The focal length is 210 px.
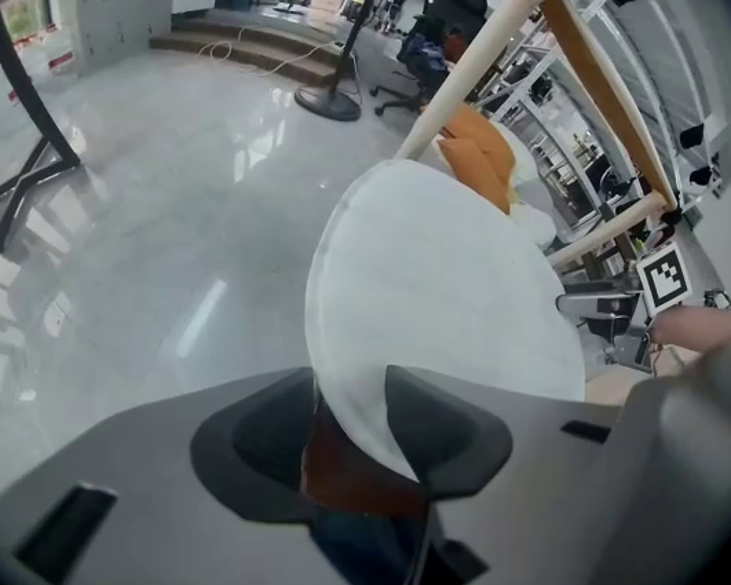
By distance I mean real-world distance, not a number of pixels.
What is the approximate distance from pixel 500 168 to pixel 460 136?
236 mm

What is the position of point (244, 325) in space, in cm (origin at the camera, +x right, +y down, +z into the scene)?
(-29.3, 8.7, 46.5)

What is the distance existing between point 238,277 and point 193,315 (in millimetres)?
151

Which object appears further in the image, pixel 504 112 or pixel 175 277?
pixel 504 112

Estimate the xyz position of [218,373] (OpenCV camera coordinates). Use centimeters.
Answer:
(-33.0, 19.7, 40.6)

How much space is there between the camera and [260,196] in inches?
23.21

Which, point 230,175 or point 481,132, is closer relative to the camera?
point 230,175

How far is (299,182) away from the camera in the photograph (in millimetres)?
672

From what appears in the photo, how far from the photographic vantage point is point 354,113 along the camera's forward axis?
97.1cm

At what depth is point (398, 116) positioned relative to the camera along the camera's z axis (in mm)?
1258

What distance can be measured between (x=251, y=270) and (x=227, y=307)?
0.384 ft

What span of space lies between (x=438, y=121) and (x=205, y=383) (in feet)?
2.061

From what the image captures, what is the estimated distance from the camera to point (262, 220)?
1.862 ft

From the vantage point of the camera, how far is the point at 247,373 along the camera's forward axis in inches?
17.16

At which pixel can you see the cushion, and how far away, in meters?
[477,158], 0.675 meters

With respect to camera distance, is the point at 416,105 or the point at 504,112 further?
the point at 416,105

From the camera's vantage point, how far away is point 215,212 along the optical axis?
1.665 feet

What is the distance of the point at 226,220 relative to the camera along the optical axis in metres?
0.517
